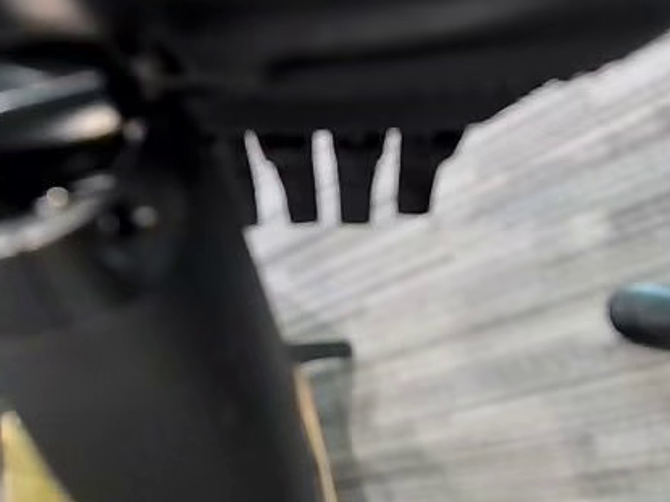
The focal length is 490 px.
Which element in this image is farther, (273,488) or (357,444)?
(357,444)

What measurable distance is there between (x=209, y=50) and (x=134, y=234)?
0.022 metres

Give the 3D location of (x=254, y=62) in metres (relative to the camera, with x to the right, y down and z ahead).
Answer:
(-0.008, -0.019, 0.049)

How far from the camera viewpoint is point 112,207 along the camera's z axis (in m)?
0.052

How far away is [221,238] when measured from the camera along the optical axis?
0.064 meters

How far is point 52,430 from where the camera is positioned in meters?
0.063

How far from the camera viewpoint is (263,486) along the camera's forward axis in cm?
7.6

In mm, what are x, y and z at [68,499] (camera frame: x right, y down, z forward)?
(-37, 34, 71)

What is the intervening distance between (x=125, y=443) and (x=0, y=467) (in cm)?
63.3

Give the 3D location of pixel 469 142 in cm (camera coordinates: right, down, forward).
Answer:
(17.7, -14.4, 62.8)

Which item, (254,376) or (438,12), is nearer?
(438,12)

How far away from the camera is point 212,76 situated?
0.050m

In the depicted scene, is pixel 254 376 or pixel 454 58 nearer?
pixel 454 58

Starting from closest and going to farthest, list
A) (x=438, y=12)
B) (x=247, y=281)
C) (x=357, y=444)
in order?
(x=438, y=12) < (x=247, y=281) < (x=357, y=444)

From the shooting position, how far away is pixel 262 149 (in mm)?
96

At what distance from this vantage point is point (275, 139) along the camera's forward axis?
0.089 metres

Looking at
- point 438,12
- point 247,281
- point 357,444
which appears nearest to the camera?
point 438,12

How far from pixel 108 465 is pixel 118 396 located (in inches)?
0.51

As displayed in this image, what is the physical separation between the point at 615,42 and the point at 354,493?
0.757 m

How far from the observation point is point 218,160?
6.5 centimetres

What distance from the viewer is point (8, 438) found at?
20.95 inches

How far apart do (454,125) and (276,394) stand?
0.048m
